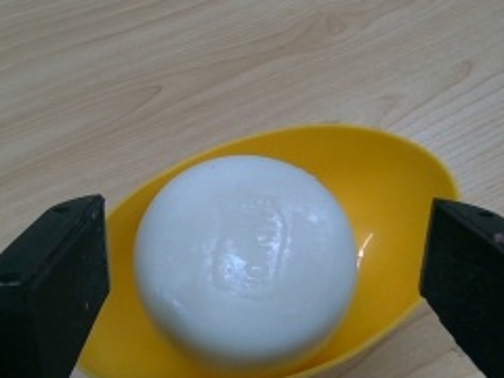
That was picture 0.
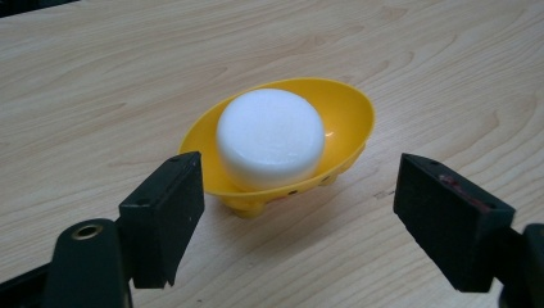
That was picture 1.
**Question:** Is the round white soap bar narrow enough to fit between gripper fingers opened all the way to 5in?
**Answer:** yep

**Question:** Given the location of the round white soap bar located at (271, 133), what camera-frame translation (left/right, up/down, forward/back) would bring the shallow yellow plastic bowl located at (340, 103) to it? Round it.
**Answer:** left: 2in, down: 1in, back: 1in

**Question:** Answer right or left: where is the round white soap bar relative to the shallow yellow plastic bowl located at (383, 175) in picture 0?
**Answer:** left

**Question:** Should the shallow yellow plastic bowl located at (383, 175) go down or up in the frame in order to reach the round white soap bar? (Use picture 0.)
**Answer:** down

